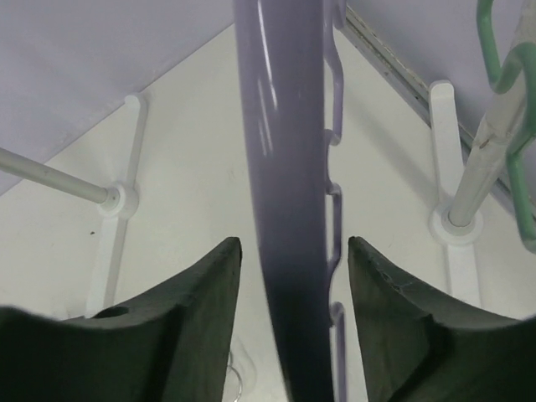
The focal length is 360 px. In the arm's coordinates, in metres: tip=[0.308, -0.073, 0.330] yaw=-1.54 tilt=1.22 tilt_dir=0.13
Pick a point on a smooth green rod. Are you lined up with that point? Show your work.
Smooth green rod: pixel (524, 58)
Where the gripper would land if lowered straight down: (366, 293)
Gap right in the image ≈ 0.095 m
Gap up in the image ≈ 0.065 m
Image right, in the arm's axes = (cos(yaw), sin(yaw)) = (cos(-1.54), sin(-1.54)) = (0.031, -1.000)
Image up, in the arm's axes = (-sin(yaw), cos(yaw)) = (1.000, 0.031)
Move = gap right × image right + gap up × image up = 0.095 × (0.031, -1.000) + 0.065 × (1.000, 0.031) = (0.068, -0.093) m
New position = tip + move = (0.308, -0.073) + (0.068, -0.093) = (0.376, -0.166) m
Distance to move = √(0.068² + (-0.093)²) = 0.115 m
Lined up (within 0.02 m)? 0.115 ≥ 0.02, so no
